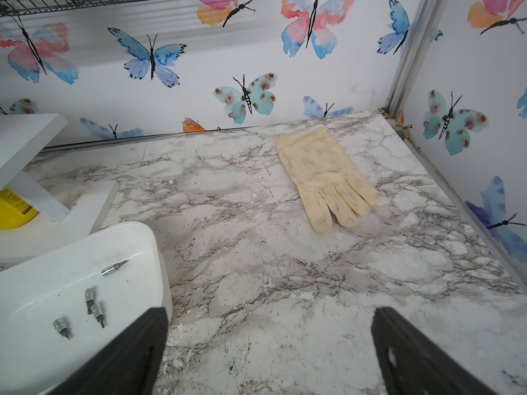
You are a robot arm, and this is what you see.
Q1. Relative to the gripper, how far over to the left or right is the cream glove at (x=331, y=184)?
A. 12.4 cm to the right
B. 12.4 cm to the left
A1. A. 12.4 cm to the right

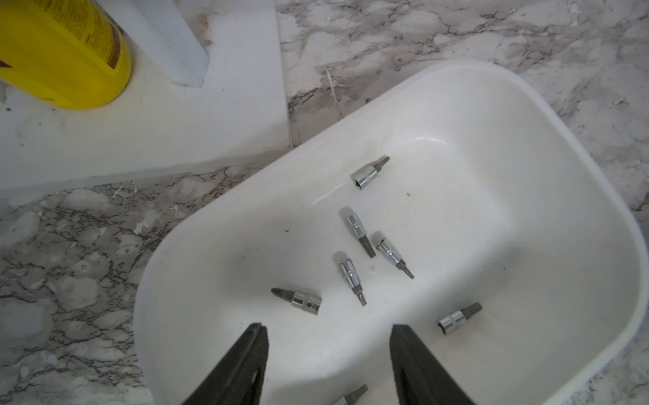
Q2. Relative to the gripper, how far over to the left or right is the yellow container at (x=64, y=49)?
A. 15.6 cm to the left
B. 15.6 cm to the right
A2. A. 15.6 cm to the left

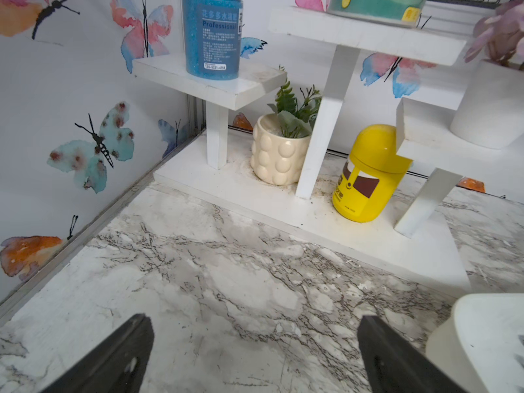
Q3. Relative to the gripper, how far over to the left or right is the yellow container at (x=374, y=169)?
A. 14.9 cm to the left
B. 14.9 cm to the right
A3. B. 14.9 cm to the right

